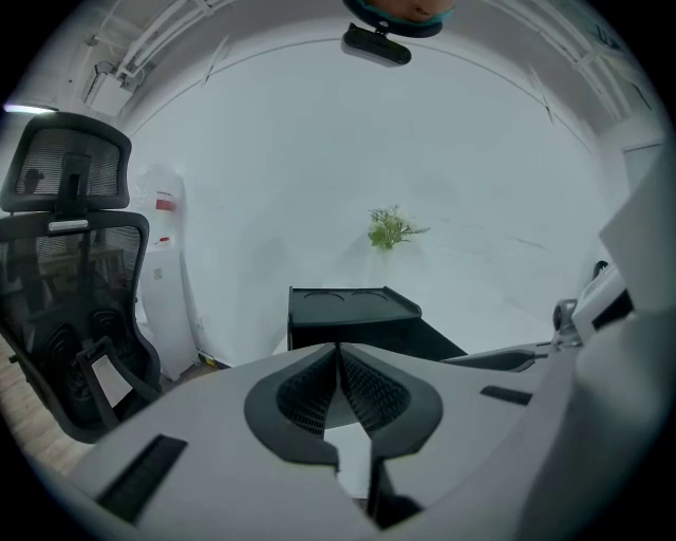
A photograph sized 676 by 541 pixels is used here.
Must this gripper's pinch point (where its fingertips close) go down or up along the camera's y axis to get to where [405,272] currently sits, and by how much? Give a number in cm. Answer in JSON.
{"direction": "up", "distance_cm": 4.0}

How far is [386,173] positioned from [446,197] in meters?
0.26

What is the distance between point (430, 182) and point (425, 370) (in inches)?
26.84

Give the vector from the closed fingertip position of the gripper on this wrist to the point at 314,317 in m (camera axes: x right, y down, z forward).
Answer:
(-0.046, 0.021, 0.126)

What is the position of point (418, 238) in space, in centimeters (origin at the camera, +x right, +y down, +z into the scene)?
(30.8, -11.8, 57.5)

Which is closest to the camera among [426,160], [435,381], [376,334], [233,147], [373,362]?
[435,381]

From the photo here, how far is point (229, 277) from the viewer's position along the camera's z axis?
0.71m

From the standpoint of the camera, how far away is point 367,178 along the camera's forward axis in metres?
0.56

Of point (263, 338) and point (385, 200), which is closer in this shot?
point (385, 200)

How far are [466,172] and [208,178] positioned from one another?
3.991 feet

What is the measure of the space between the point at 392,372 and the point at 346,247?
1.870 feet

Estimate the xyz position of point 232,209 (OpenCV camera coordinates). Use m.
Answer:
(-0.499, -0.278, 0.647)

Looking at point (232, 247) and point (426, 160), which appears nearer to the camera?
point (426, 160)

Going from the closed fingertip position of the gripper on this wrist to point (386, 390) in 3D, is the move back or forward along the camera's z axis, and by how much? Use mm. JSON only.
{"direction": "back", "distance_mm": 51}

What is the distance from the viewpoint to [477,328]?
606 millimetres

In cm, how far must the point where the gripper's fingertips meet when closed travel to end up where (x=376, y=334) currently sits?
17.6

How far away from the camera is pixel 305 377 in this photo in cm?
7.1

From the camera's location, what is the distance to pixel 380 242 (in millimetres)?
457

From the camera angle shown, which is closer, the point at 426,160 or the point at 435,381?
the point at 435,381

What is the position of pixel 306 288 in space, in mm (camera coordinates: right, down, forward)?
(-70, 44, 342)

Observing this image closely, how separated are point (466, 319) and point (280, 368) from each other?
0.84 metres

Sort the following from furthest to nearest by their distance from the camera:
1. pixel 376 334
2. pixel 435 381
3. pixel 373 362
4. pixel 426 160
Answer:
pixel 426 160, pixel 376 334, pixel 373 362, pixel 435 381

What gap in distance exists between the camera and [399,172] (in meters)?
0.54

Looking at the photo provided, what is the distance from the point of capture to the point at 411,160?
521mm

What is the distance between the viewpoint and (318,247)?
24.85 inches

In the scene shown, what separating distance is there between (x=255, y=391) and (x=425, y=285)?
67.6 centimetres

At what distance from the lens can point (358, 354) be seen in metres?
0.09
